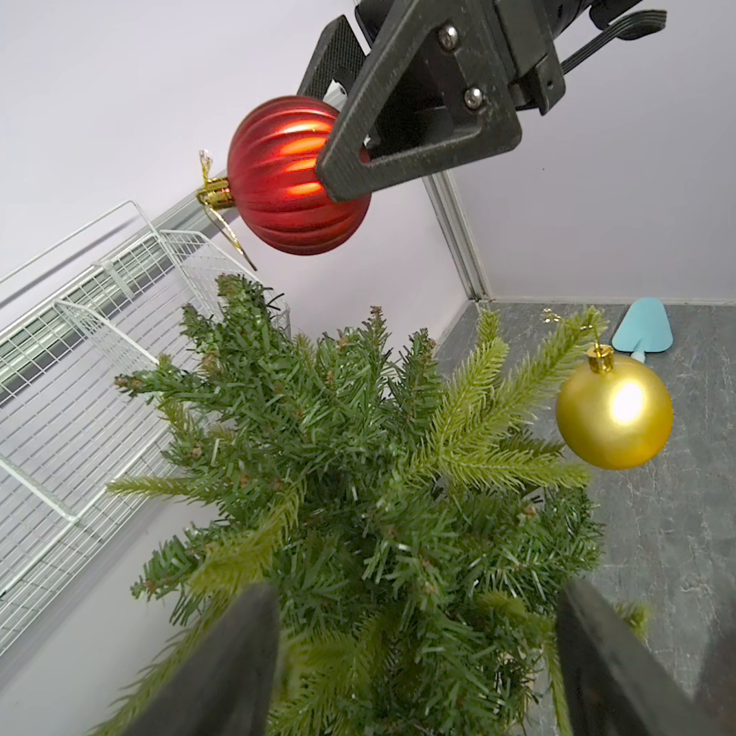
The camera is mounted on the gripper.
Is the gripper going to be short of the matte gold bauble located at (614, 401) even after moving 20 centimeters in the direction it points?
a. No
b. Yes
a
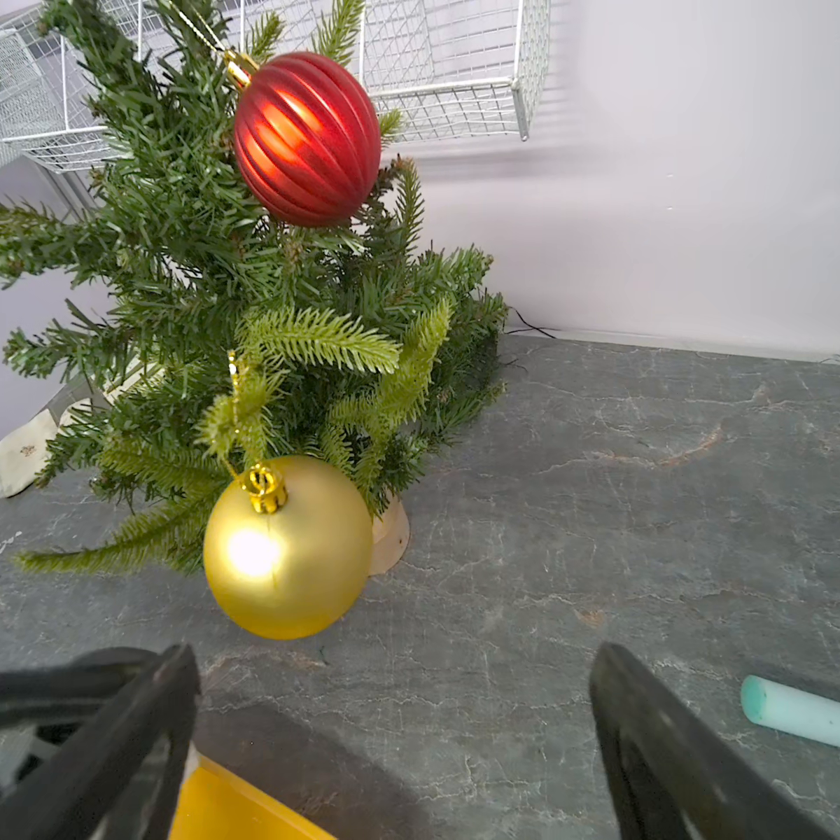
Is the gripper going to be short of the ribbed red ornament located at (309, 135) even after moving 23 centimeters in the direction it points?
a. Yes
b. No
b
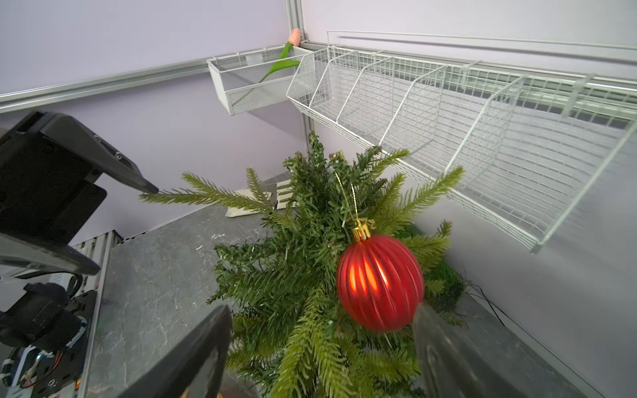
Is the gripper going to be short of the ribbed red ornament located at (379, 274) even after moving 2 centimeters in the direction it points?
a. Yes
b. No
a
